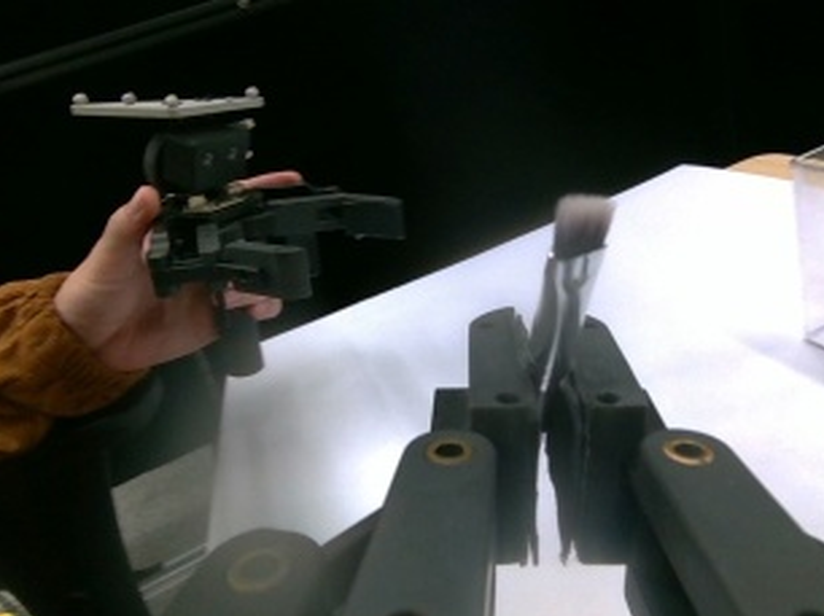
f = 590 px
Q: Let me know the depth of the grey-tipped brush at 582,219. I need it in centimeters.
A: Close to 7.3 cm.
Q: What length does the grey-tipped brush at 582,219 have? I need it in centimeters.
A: Looks like 2.8 cm.
